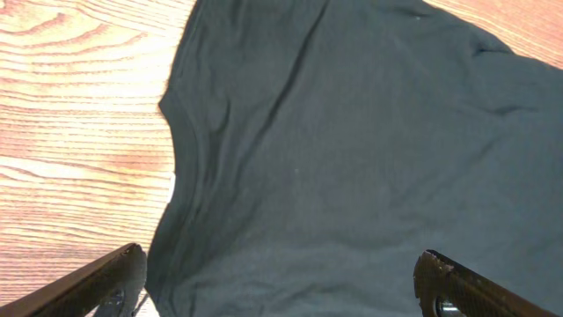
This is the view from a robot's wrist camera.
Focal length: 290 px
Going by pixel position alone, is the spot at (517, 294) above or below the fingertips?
The spot at (517, 294) appears below the fingertips in the photo.
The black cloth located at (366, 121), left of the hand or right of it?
Going by the photo, right.
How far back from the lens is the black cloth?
Somewhere near 0.322 m.
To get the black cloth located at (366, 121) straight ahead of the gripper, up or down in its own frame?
You'd move down.
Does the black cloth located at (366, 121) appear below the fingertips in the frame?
No.
